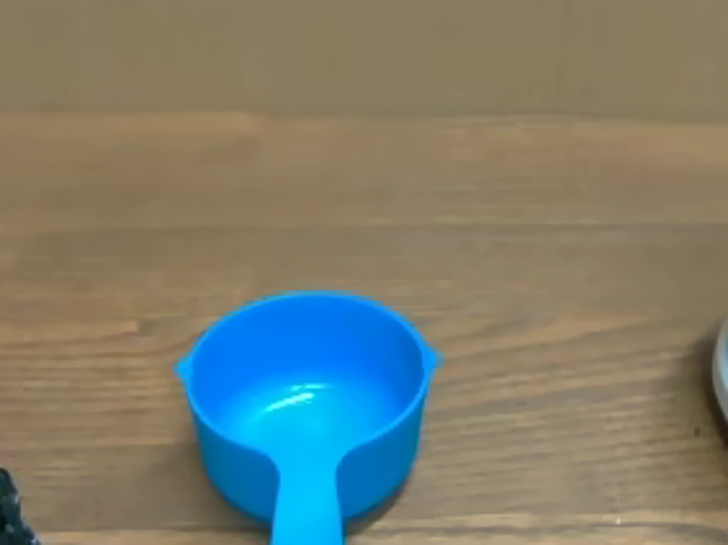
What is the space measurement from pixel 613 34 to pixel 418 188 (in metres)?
0.201

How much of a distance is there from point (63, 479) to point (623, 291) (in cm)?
27.3

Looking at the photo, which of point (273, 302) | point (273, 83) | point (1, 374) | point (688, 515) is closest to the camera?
point (688, 515)

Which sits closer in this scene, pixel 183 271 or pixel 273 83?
pixel 183 271

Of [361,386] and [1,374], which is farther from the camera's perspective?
[1,374]

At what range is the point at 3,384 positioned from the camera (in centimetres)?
37.1

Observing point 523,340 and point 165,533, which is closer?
point 165,533

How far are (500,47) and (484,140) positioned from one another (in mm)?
74

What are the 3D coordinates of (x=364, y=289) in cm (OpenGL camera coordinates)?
(0.1, -0.8, -42.7)

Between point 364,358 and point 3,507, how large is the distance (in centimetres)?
24.9

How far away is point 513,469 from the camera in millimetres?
326

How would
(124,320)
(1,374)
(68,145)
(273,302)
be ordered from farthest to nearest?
1. (68,145)
2. (124,320)
3. (1,374)
4. (273,302)

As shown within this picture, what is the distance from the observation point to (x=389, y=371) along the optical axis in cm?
33.5

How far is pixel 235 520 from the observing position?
30.8cm

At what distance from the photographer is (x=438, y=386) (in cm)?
36.6

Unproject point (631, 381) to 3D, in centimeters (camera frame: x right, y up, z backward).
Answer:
(11.9, -4.8, -36.6)

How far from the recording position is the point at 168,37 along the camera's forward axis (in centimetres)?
59.2

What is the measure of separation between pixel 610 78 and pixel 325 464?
17.29 inches

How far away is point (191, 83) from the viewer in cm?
61.1

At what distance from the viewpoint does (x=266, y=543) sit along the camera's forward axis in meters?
0.301

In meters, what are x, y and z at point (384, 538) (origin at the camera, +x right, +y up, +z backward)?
(0.008, -0.093, -0.301)

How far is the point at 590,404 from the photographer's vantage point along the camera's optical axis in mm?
355

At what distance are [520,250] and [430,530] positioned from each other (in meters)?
0.196
